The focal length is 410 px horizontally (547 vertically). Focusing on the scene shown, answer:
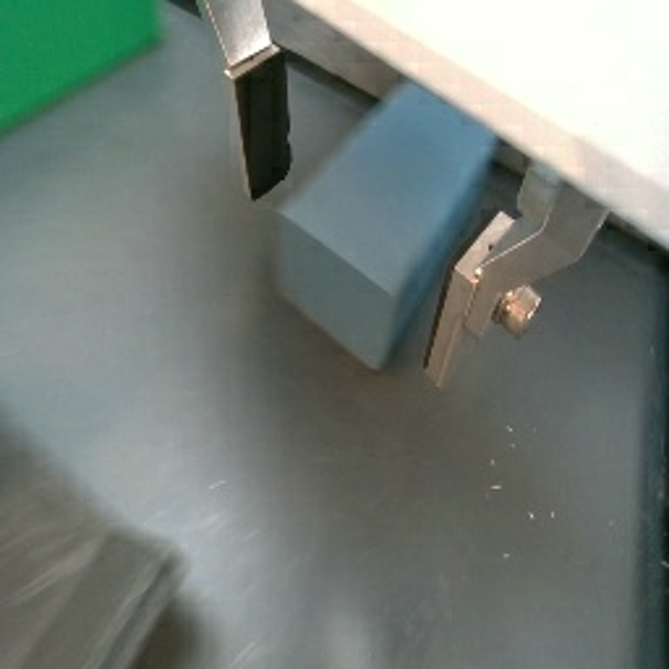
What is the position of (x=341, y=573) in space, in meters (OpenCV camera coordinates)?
(0.004, 0.054, 0.121)

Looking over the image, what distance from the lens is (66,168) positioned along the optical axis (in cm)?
19.0

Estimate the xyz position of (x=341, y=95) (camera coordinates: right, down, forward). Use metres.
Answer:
(0.008, -0.108, 0.244)

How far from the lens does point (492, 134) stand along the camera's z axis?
0.608 ft

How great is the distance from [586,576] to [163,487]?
0.136 m

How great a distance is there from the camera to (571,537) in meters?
0.134

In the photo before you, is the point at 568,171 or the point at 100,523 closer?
the point at 568,171

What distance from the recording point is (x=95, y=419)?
0.135 metres

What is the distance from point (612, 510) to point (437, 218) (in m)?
0.098

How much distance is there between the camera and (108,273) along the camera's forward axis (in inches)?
6.45

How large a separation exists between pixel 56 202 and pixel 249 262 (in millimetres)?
90

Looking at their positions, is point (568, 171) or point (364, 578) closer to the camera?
point (568, 171)

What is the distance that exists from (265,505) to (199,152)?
0.464ft

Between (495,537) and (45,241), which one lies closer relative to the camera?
(495,537)

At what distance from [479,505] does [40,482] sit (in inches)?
5.34

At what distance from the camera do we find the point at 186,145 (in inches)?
8.16

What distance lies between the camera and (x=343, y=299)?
14.6 centimetres

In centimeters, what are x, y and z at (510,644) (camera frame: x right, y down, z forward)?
(5.3, 6.7, 11.7)

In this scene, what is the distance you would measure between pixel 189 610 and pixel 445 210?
0.132m

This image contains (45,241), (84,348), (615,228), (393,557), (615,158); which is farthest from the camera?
(615,228)

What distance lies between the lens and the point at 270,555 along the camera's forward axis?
0.121 m

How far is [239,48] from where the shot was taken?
0.418 feet

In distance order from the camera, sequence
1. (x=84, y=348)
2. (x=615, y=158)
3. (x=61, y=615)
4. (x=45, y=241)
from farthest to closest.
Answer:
(x=45, y=241), (x=84, y=348), (x=61, y=615), (x=615, y=158)
